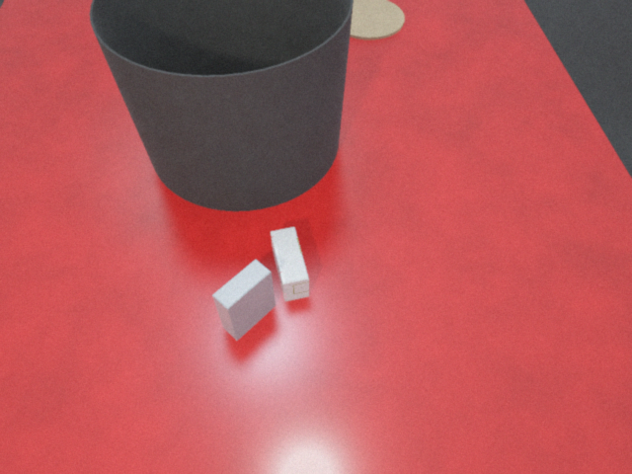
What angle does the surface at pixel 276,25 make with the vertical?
around 3 degrees

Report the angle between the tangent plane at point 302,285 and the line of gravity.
around 0 degrees

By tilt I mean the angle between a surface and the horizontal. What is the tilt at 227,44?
around 87 degrees

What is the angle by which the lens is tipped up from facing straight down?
around 36 degrees

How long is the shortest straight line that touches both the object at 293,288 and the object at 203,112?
around 2.0 in

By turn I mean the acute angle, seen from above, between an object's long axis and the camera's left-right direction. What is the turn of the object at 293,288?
around 76 degrees

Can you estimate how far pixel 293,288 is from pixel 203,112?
around 6.3 in

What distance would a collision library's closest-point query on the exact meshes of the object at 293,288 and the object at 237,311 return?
around 0.3 in

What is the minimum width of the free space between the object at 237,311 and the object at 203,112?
around 3.7 in

